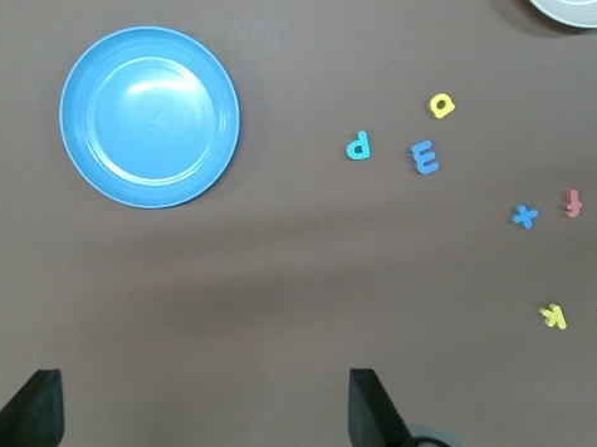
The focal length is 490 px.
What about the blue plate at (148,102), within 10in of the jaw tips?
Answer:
No.
